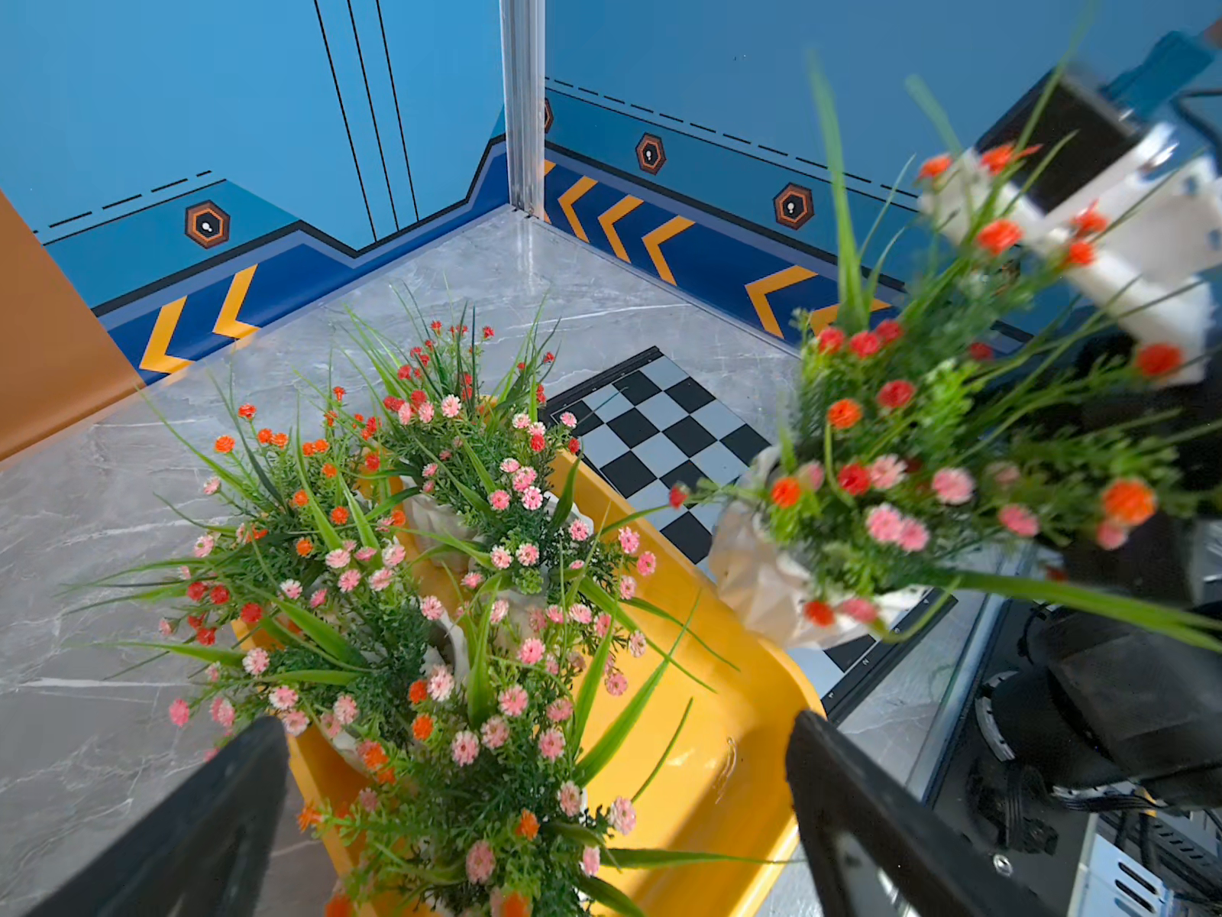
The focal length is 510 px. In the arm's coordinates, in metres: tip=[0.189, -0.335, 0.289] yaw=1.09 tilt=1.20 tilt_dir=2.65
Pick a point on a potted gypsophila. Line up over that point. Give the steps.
Potted gypsophila: at (919, 466)
Spot straight below the gripper: (532, 838)
Gap right in the image ≈ 0.126 m
Gap up in the image ≈ 0.084 m
Image right, in the arm's axes = (cos(yaw), sin(yaw)) = (cos(1.09), sin(1.09)) = (0.462, 0.887)
Image up, in the arm's axes = (-sin(yaw), cos(yaw)) = (-0.887, 0.462)
Move = gap right · image right + gap up · image up = 0.126 · (0.462, 0.887) + 0.084 · (-0.887, 0.462) = (-0.016, 0.151) m
Target = tip + move = (0.189, -0.335) + (-0.016, 0.151) = (0.173, -0.184) m
Length of the move = √((-0.016)² + 0.151²) = 0.152 m
Lined up to begin with (within 0.02 m)? 0.152 ≥ 0.02, so no
